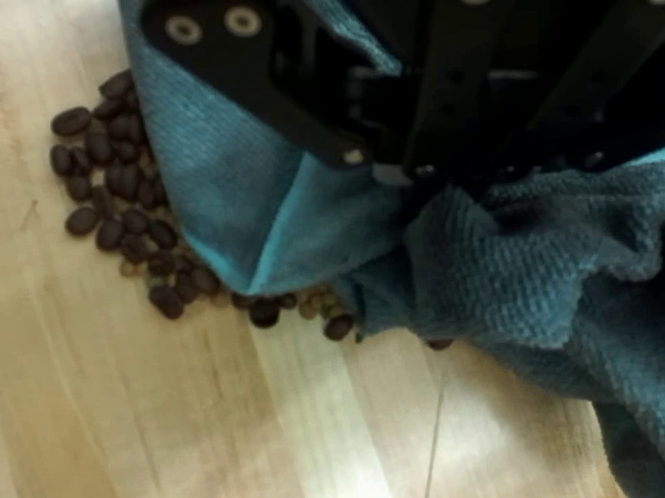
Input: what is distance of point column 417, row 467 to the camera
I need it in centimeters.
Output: 21.2 cm.
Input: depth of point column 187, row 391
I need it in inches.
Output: 8.1 in.
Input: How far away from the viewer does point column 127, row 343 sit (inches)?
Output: 8.1 in.
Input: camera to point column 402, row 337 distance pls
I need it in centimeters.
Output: 21.5 cm.
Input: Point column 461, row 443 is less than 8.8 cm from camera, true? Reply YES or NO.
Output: NO.
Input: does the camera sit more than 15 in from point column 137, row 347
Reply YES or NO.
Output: NO.
